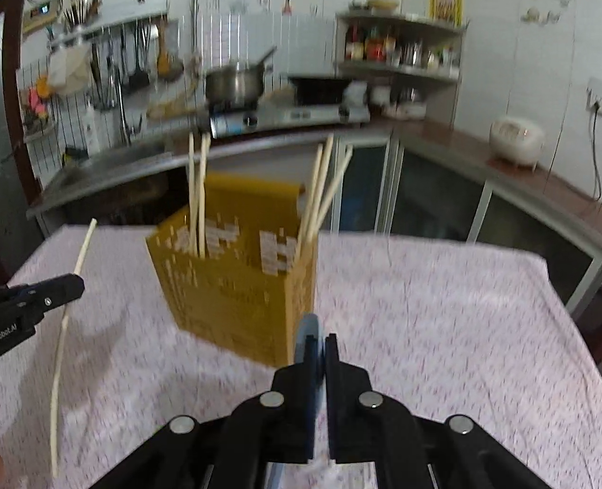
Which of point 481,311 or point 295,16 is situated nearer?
point 481,311

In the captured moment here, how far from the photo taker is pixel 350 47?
1413 mm

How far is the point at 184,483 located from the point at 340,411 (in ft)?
0.161

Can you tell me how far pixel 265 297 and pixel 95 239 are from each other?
474 mm

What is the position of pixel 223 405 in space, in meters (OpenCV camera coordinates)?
(-0.079, 0.156, 0.247)

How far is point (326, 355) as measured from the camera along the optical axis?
0.346ft

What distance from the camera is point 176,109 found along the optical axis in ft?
4.049

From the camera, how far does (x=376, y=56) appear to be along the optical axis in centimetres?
135.3

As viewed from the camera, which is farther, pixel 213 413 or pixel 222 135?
pixel 222 135

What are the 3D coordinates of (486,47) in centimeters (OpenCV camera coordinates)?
(97.4, -111.0, 107.6)

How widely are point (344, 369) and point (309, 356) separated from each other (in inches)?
0.58

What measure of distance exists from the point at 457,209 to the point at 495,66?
90.8 cm

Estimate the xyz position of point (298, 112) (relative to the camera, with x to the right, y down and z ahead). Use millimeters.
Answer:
(-14, -522, 1075)

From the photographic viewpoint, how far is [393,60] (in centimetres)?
133.5

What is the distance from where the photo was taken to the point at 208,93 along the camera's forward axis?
103.4 centimetres

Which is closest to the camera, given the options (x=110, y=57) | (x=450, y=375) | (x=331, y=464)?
(x=331, y=464)

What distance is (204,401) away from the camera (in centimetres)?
25.0

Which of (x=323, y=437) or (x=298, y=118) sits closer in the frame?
(x=323, y=437)

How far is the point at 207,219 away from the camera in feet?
1.023

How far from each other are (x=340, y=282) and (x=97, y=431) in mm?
360

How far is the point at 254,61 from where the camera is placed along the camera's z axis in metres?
1.314

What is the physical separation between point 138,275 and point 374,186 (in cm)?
121.4

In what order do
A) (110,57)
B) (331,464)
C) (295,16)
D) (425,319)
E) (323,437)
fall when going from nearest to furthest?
(331,464)
(323,437)
(425,319)
(110,57)
(295,16)
